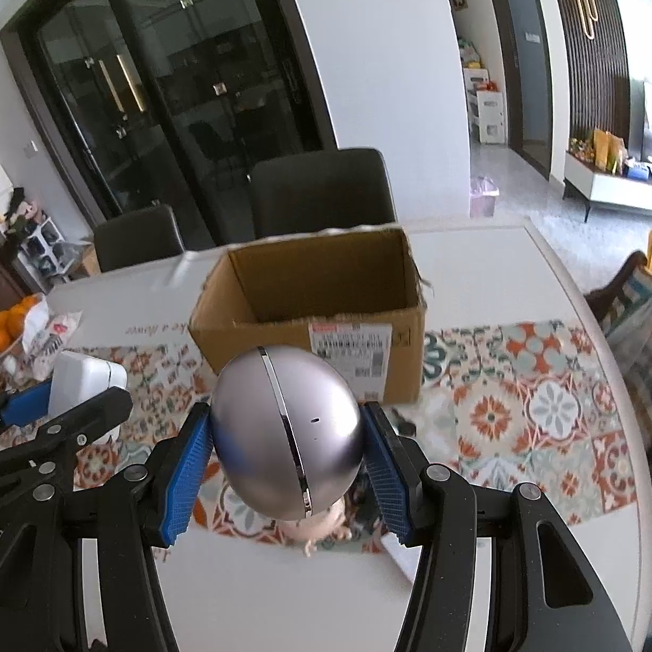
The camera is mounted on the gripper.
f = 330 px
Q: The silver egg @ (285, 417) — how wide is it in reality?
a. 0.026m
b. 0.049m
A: b
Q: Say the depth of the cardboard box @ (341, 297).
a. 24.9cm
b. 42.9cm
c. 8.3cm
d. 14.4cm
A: b
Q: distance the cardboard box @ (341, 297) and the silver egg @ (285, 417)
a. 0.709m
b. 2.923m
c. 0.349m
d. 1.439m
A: c
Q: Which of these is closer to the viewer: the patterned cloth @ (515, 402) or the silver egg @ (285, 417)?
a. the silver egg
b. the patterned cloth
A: a
